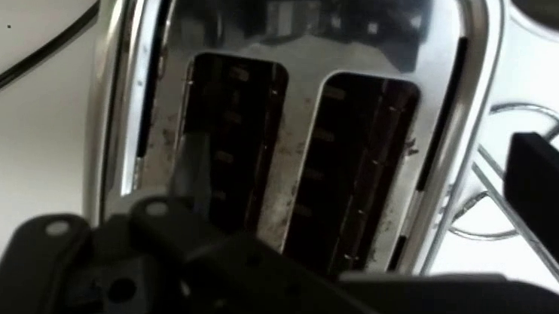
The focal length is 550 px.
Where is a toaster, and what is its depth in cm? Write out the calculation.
Location: (301, 28)
Edge pixels: (102, 14), (487, 98)
Span in the image = sqrt((487 - 102)^2 + (98 - 14)^2) = 394 px
Real span ≈ 14.1 cm
Distance = focal length * real span / span in the image = 550 * 14.1 / 394 = 19.7 cm
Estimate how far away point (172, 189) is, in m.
0.124
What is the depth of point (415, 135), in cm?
21.2
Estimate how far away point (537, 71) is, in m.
0.409
